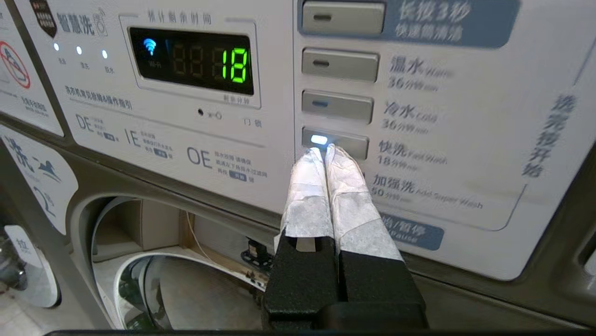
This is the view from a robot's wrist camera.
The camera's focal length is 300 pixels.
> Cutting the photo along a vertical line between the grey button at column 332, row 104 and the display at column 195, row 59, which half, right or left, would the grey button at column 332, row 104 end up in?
right
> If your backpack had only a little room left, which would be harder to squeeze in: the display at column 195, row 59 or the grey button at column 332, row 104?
the display
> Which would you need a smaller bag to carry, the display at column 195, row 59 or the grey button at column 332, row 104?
the grey button
